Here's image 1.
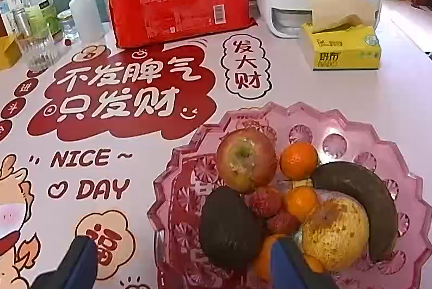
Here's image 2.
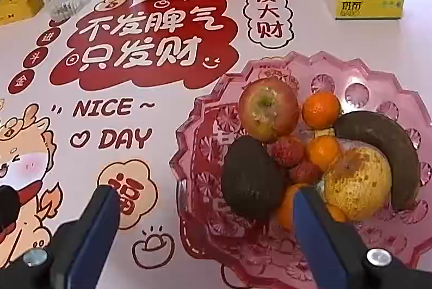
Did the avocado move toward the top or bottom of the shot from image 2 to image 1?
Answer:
bottom
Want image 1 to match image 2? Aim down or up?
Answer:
down
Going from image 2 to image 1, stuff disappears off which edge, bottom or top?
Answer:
bottom
